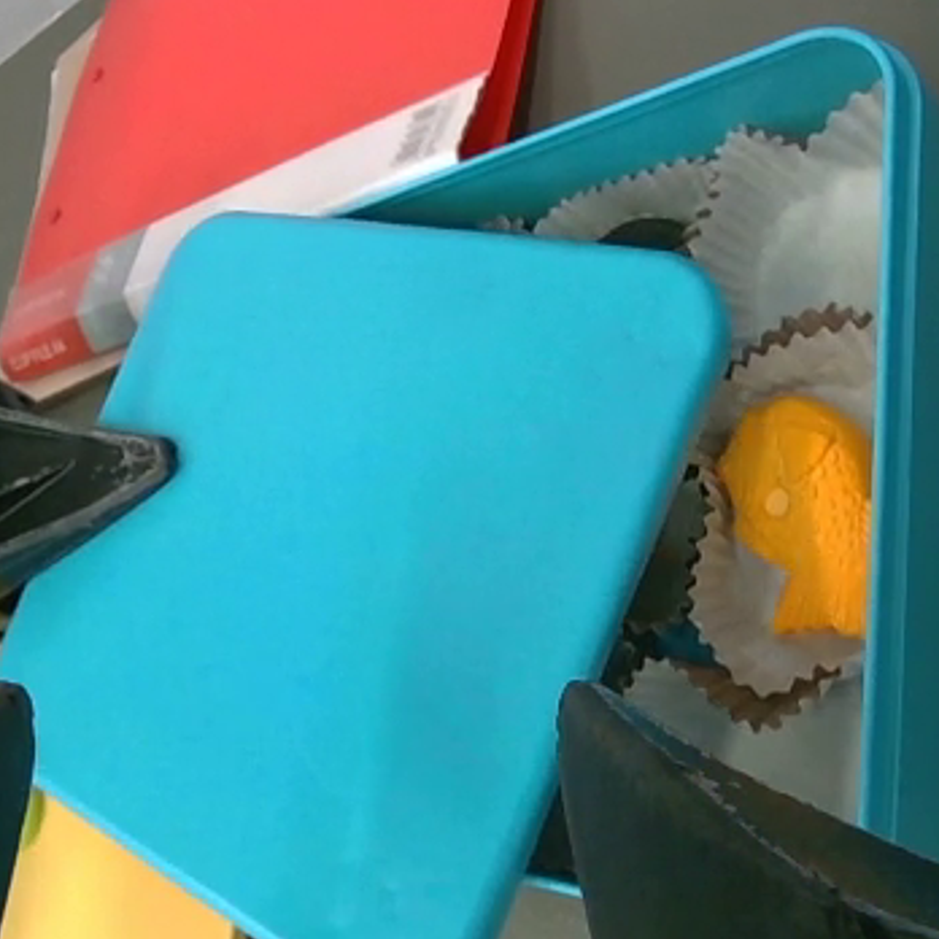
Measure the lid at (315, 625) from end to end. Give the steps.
Real size ~ 18.2 cm
Edges: (207, 898), (471, 234)
Size in the image = sqrt((471 - 207)**2 + (898 - 234)**2) = 715 px
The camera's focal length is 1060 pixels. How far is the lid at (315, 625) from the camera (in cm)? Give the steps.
Distance from the camera = focal length * real size / size in the image = 1060 * 18.2 / 715 = 27.0 cm
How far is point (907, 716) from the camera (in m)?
0.187
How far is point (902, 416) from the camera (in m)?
0.191
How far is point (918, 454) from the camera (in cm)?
19.4
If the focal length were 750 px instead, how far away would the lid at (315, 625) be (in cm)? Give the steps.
Distance from the camera = focal length * real size / size in the image = 750 * 18.2 / 715 = 19.1 cm
